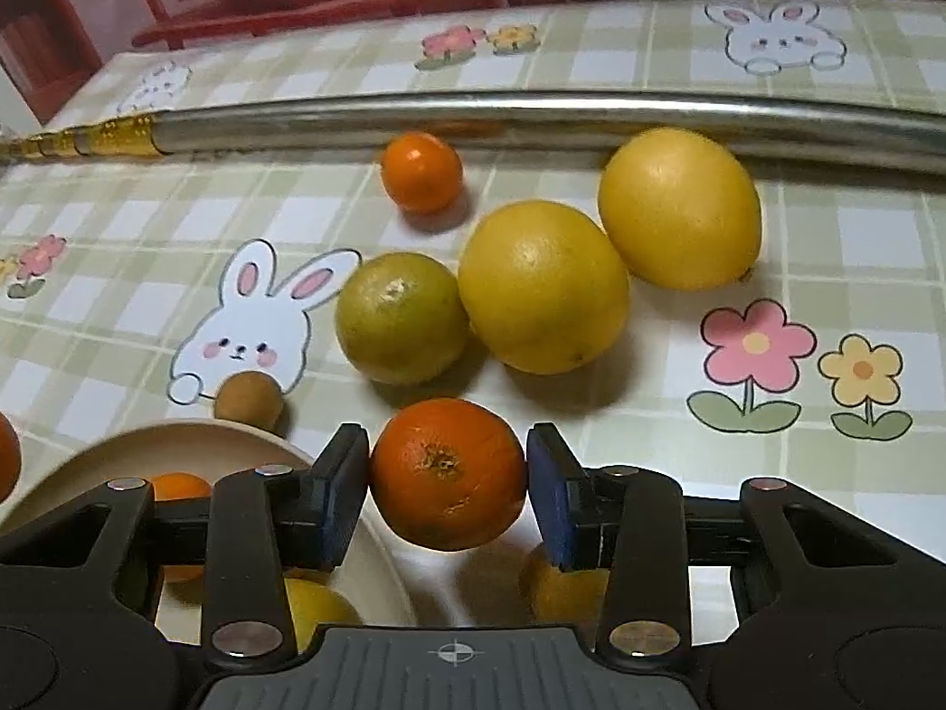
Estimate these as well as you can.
Input: Which of the two gets the smaller horizontal pixel coordinate, the small mandarin at (422, 170) or the small brown round fruit at (249, 401)?
Output: The small brown round fruit.
Input: In a horizontally flipped copy of this photo, which side of the green-yellow citrus would the small brown round fruit at (249, 401) be on: right or left?
Output: Right.
